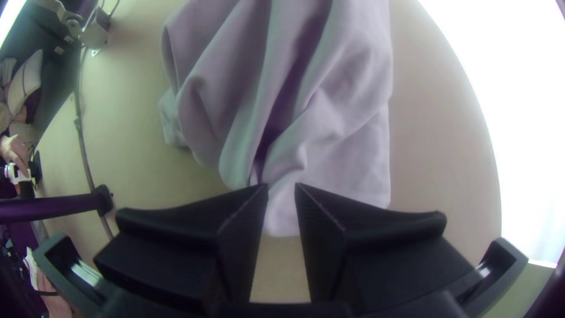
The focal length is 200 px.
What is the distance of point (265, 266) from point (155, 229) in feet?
0.814

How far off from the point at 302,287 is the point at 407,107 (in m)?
0.309

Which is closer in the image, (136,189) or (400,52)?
(136,189)

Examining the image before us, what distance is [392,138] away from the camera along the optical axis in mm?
260

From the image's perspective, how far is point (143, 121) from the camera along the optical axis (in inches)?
9.80

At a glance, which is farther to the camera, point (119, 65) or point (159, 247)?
point (119, 65)

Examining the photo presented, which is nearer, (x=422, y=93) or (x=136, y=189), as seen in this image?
(x=136, y=189)

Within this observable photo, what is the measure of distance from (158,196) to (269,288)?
0.204m

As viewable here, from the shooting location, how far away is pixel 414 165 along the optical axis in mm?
256

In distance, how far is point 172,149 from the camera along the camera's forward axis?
24.6 centimetres

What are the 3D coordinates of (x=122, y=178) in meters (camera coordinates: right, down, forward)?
(-0.250, 0.067, 0.235)

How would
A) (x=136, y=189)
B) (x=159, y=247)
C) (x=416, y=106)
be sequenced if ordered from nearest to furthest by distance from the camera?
(x=159, y=247)
(x=136, y=189)
(x=416, y=106)

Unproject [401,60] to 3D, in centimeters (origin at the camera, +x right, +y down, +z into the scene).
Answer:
(19.8, -12.4, 27.9)

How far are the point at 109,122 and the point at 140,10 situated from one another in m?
0.234

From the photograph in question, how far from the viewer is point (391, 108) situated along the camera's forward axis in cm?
26.6

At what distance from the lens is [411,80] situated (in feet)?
0.901

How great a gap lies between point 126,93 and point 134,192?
158 millimetres

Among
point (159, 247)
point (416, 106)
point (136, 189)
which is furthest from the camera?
point (416, 106)

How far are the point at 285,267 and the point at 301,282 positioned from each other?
1.49 inches

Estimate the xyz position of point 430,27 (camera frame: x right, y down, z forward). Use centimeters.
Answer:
(31.3, -22.8, 29.7)

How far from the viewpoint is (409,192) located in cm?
25.0

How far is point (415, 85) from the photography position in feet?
0.899

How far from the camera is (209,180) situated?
243 millimetres
